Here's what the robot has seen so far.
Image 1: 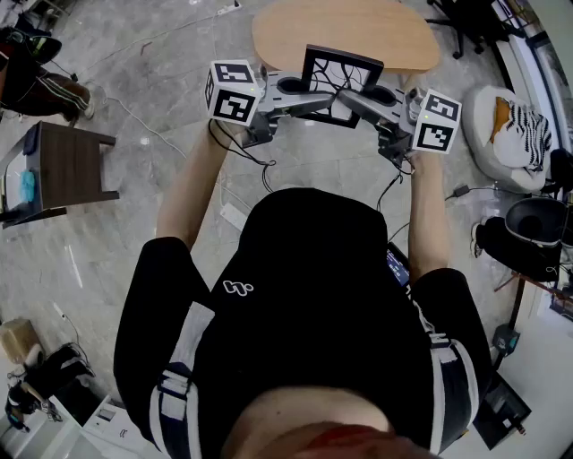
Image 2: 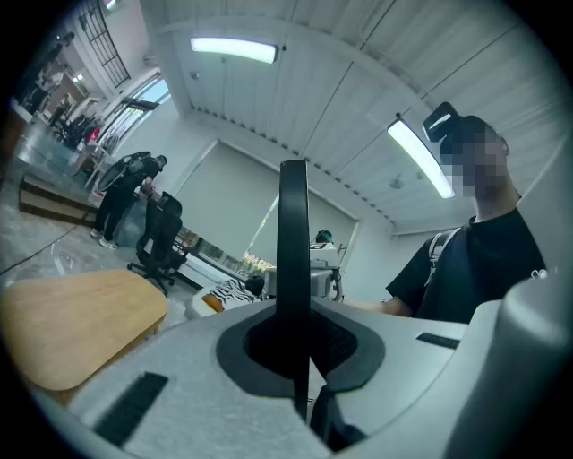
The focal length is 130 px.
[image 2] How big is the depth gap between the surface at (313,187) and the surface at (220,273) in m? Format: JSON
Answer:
{"value_m": 0.53}
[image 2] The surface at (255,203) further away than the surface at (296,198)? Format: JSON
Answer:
{"value": true}
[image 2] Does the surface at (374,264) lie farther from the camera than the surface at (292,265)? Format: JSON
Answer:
{"value": true}
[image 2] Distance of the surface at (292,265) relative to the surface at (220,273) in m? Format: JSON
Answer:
{"value_m": 2.28}
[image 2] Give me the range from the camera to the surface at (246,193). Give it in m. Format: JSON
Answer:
{"value_m": 2.37}
